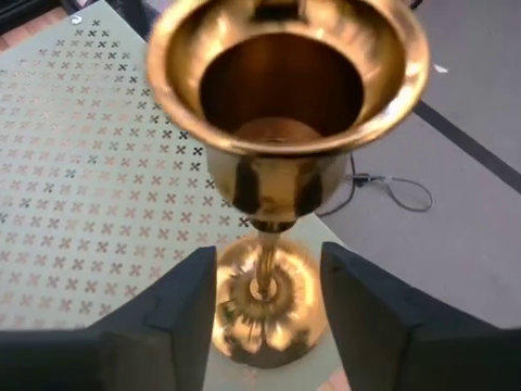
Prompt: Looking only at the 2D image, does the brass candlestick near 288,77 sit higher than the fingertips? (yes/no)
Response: yes

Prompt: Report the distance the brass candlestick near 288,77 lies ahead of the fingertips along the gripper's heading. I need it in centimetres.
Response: roughly 0.7 cm

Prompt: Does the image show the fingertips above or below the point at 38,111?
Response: below

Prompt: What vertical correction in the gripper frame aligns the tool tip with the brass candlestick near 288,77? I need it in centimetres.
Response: 5.3 cm up

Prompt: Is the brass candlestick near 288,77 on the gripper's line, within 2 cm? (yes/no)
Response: no

